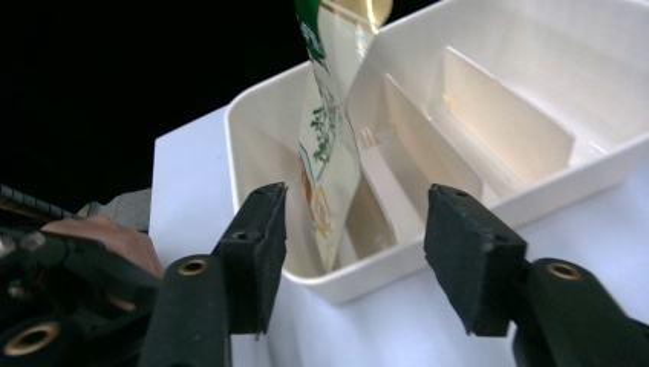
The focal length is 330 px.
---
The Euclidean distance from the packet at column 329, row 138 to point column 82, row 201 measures 138.1 cm.
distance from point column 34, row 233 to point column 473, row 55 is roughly 30.0 cm
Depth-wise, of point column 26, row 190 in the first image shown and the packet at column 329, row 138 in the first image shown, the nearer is the packet at column 329, row 138 in the first image shown.
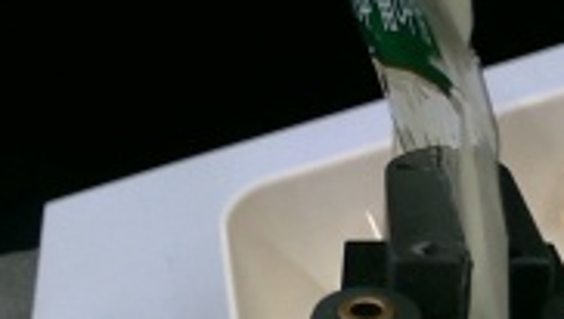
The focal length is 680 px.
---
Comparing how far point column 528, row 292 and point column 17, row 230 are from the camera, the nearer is point column 528, row 292.
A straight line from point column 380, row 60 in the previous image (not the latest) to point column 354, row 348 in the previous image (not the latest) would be 20.0 cm long.
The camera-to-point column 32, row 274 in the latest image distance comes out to 146.4 cm.
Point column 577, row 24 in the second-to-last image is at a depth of 21.0 cm.
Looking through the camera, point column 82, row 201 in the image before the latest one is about 122.4 cm away.
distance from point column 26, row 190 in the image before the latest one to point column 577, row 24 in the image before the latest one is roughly 150.8 cm
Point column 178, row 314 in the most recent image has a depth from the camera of 38.9 cm.
